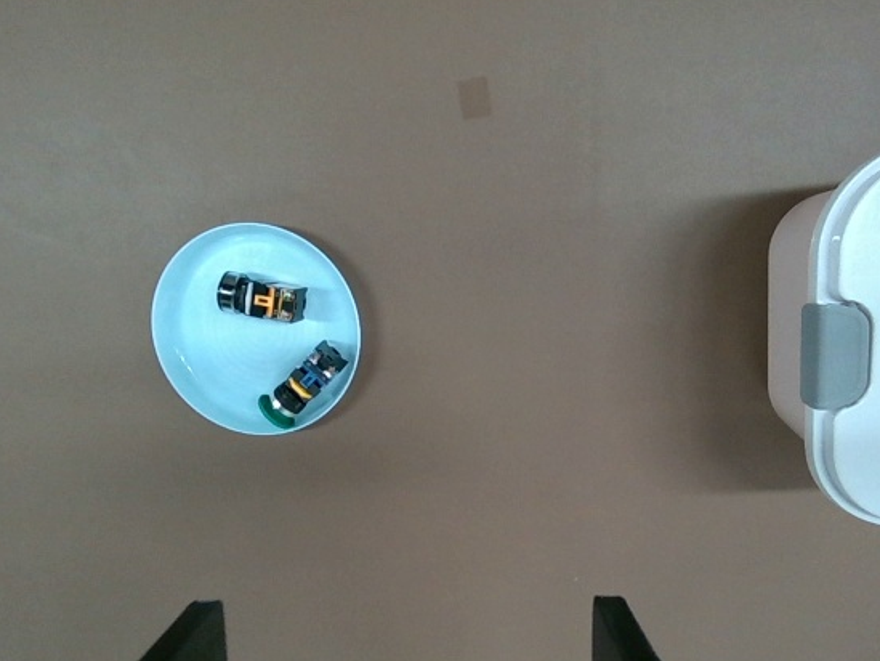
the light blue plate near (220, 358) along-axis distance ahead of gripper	15.8 inches
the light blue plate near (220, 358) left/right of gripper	Left
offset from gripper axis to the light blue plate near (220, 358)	Left: 7.9 inches; up: 1.6 inches
